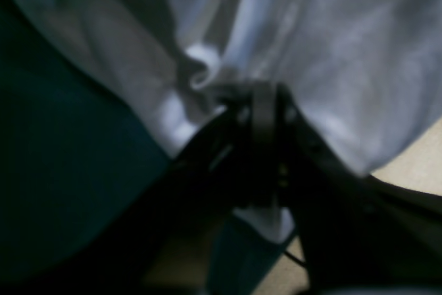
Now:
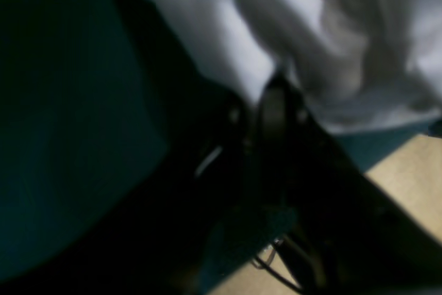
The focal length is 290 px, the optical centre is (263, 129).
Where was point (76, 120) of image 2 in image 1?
[45, 190]
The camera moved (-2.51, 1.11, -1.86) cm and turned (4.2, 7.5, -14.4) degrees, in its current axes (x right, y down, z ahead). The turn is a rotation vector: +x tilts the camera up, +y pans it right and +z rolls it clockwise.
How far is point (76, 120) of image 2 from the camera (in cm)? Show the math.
Same point in image 1: (45, 190)
Lens distortion: small
With the camera's turn undone = (45, 190) rotated by (-4.2, -7.5, 14.4) degrees = (-37, 152)
Parallax in x = -37 − 76 = -113 px
Pixels from centre = -37 − 263 = -300 px
Depth = (focal length × move right − pixels from centre × move ahead) ÷ parallax = (290 × (-2.51) − (-300) × (-1.86)) ÷ (-113) = (-727.9 − 558) ÷ (-113) = -1285.9 ÷ (-113) = 11.4 cm
